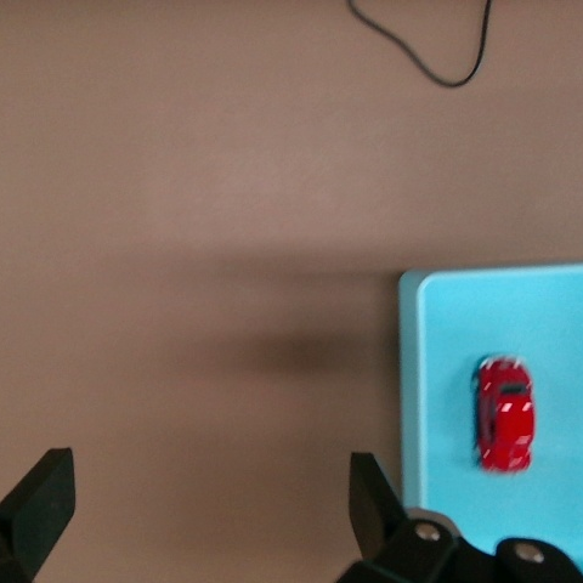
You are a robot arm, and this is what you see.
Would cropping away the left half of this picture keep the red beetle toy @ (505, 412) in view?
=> yes
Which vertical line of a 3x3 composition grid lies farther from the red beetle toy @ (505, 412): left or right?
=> left
